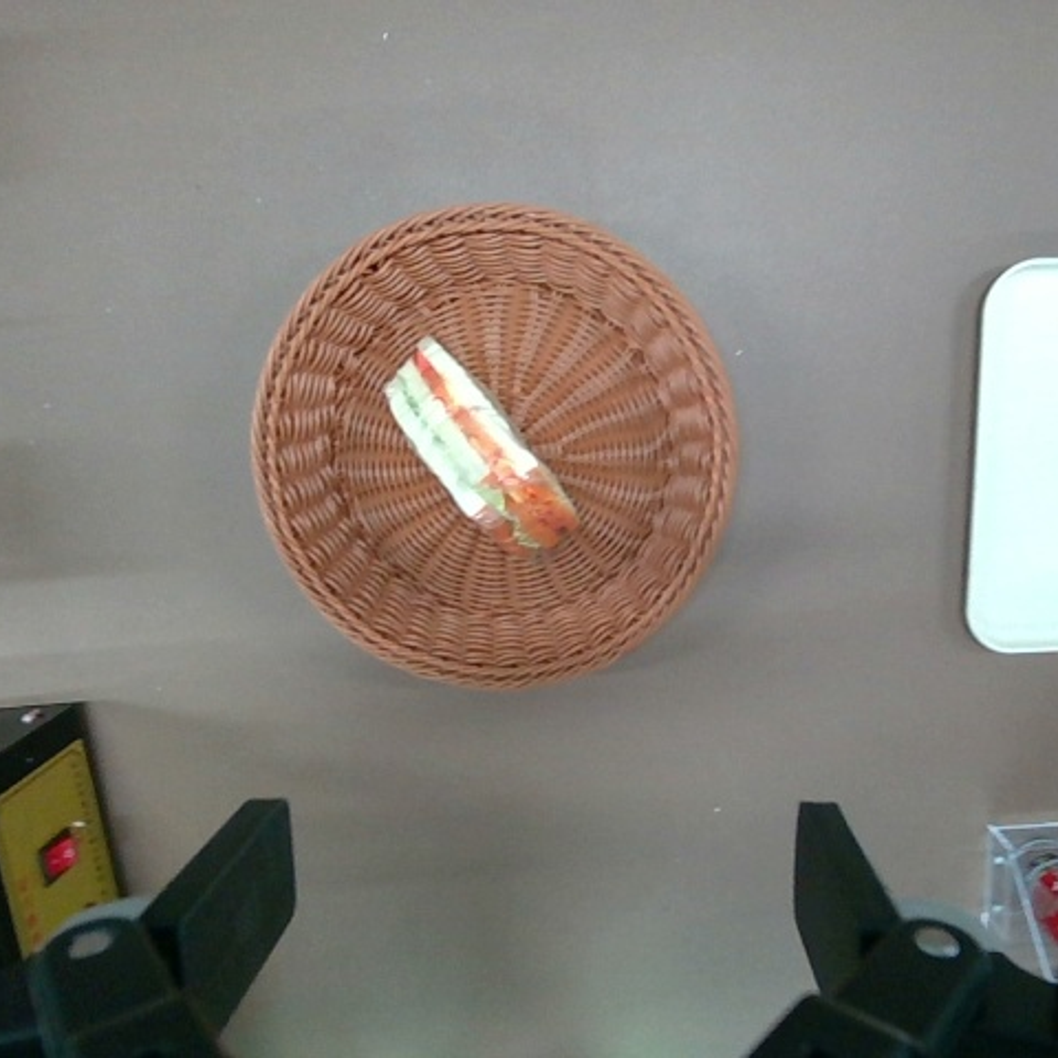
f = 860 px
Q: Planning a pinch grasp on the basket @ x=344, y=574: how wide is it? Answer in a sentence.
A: In reality, the basket @ x=344, y=574 is 29.0 centimetres wide.
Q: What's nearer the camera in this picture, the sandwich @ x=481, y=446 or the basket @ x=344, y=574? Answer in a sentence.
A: Of the sandwich @ x=481, y=446 and the basket @ x=344, y=574, the shallower in depth is the sandwich.
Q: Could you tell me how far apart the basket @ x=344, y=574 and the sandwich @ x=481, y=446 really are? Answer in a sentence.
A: The distance separating the basket @ x=344, y=574 and the sandwich @ x=481, y=446 is roughly 14.6 centimetres.
